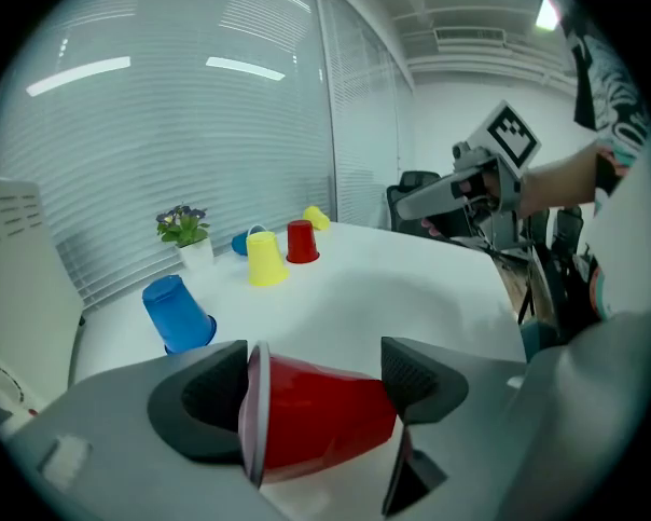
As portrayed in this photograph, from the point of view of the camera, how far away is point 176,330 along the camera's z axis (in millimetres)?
123

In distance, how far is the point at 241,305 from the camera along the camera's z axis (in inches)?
8.43

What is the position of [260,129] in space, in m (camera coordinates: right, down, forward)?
(-0.194, -0.397, 0.392)

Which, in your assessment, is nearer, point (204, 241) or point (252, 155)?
point (204, 241)

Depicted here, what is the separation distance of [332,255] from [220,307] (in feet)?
0.790

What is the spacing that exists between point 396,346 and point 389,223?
5.206 ft

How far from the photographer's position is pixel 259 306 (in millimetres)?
214

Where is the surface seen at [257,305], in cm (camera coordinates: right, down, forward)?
(-9.8, 6.5, 21.6)

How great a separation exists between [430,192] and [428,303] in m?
0.154

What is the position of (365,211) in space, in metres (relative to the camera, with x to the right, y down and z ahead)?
(0.270, -0.323, 1.042)

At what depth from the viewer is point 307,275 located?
0.286 meters

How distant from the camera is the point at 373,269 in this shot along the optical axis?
0.300 m

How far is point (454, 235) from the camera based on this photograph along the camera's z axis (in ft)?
0.605

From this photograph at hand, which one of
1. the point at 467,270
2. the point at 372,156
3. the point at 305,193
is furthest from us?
the point at 372,156

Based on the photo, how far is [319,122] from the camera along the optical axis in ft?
1.802

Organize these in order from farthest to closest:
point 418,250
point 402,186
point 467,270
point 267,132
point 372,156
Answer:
point 402,186 > point 372,156 > point 267,132 > point 418,250 > point 467,270

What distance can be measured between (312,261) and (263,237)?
0.117 meters

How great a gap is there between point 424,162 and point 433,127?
560mm

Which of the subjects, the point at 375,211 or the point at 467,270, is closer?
the point at 467,270

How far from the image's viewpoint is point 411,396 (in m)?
0.049

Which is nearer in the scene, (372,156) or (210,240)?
(210,240)

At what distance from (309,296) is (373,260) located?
16.3cm

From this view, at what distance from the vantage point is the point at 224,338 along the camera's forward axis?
16.3 centimetres
